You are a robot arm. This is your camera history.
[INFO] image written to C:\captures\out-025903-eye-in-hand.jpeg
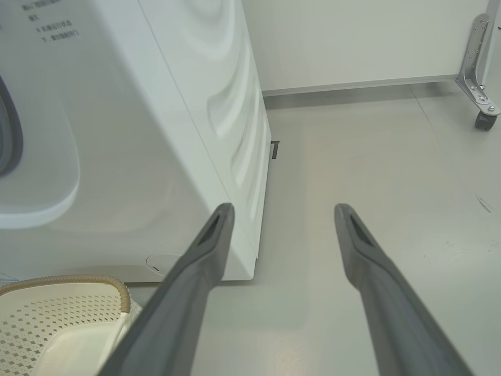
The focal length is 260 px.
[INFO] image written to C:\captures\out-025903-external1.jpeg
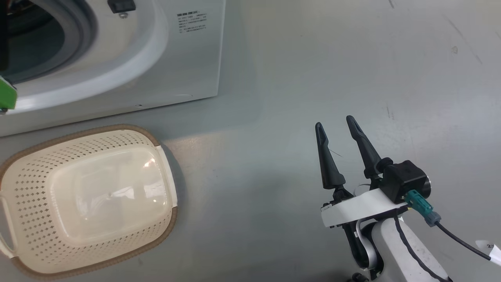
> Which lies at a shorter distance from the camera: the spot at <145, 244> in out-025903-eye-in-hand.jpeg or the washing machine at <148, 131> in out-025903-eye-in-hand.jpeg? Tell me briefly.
The washing machine at <148, 131> in out-025903-eye-in-hand.jpeg is nearer.
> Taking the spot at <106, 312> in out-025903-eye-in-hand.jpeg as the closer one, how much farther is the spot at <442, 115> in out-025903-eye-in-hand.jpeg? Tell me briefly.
My estimate is 233 mm.
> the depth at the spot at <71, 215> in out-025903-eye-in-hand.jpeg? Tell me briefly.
Approximately 335 mm.
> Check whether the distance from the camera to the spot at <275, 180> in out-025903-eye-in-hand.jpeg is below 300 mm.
no
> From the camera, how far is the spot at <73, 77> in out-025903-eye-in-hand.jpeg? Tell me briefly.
Roughly 194 mm from the viewpoint.
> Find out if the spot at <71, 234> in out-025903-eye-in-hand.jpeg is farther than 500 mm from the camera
no
